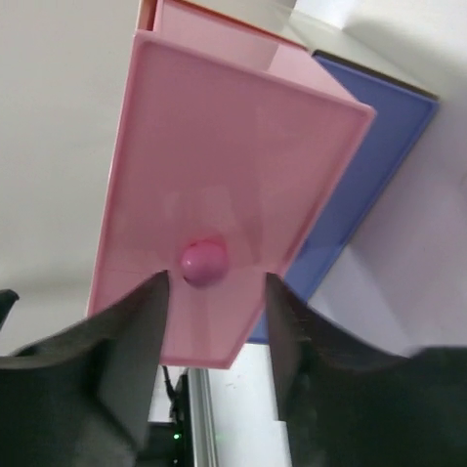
1. Tell me the sideways distance I'd have to cover to line up with the blue drawer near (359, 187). Report lengths in centimetres.
right: 8.7 cm
2. Tell me the sideways distance I'd have to cover to line up with the pink knob. Report lengths in centimetres.
left: 0.4 cm
3. What's the depth to the blue drawer? Report lengths in centimetres.
roughly 24.4 cm
4. i need the depth for the pink knob
Report lengths in centimetres.
roughly 14.8 cm
